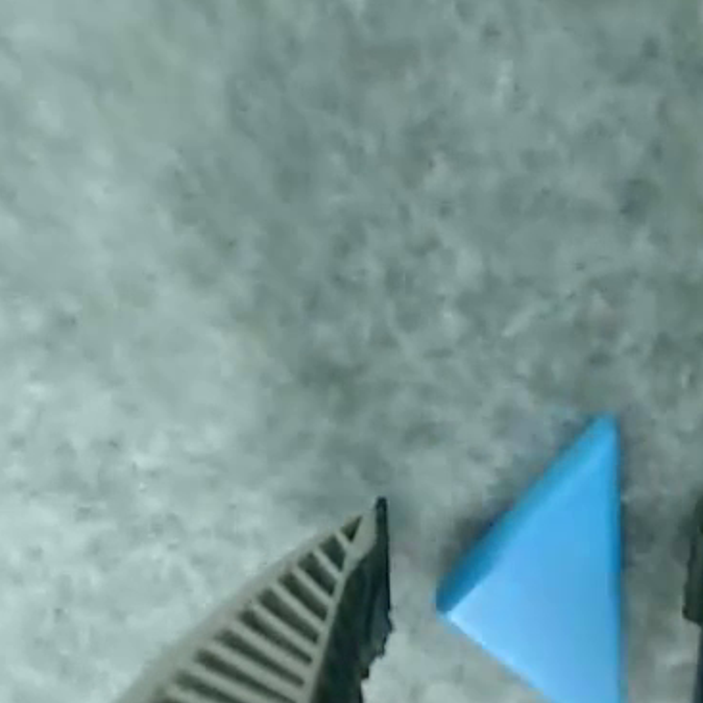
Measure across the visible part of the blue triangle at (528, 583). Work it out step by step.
True span ≈ 2.5 cm
Edges: (438, 585), (620, 581)
Span in pixels = √((620 − 438)² + (585 − 581)²) = 182 px
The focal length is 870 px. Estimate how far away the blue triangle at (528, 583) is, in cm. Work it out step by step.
Depth = focal length × true span ÷ span in pixels = 870 × 2.5 ÷ 182 = 12.0 cm
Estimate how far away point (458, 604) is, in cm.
11.6
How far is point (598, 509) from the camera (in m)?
0.112
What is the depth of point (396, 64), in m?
0.094
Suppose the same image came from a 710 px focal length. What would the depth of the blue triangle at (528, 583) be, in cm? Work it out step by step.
Depth = focal length × true span ÷ span in pixels = 710 × 2.5 ÷ 182 = 9.8 cm
